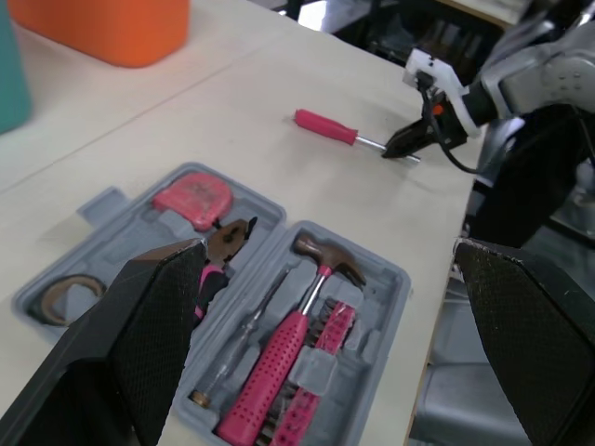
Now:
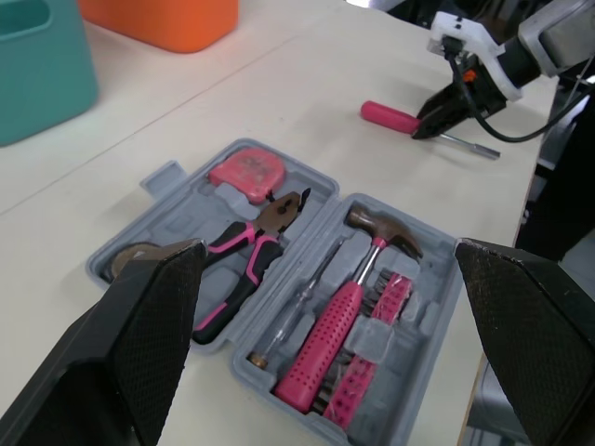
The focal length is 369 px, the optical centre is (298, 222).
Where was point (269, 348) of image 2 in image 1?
[212, 385]
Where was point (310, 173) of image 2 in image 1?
[258, 199]
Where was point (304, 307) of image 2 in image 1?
[249, 339]
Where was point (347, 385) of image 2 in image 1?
[290, 419]
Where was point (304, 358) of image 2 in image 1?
[248, 393]
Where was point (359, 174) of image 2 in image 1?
[306, 199]
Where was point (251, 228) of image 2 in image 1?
hidden
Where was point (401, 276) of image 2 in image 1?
[345, 305]
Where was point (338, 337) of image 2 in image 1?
[283, 370]
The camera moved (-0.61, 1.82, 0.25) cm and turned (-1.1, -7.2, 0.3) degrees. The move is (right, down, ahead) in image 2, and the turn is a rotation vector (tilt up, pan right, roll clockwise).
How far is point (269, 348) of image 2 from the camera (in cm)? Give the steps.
In image 1: (212, 385)
Lens distortion: small
Without the rotation = (212, 385) rotated by (1.1, 7.2, -0.3) degrees = (261, 374)
Shift in y = 374 - 348 = 26 px
Pixels from centre = 374 - 222 = 152 px
Depth = (focal length · move down - pixels from centre · move ahead) / shift = (369 · 1.82 - 152 · 0.25) / 26 = (671.58 - 38) / 26 = 633.58 / 26 = 24.4 cm
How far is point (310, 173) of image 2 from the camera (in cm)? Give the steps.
In image 1: (258, 199)
Lens distortion: small
Without the rotation = (258, 199) rotated by (1.1, 7.2, -0.3) degrees = (304, 192)
Shift in y = 192 - 173 = 19 px
Pixels from centre = 192 - 222 = -30 px
Depth = (focal length · move down - pixels from centre · move ahead) / shift = (369 · 1.82 - (-30) · 0.25) / 19 = (671.58 - (-7.5)) / 19 = 679.08 / 19 = 35.7 cm
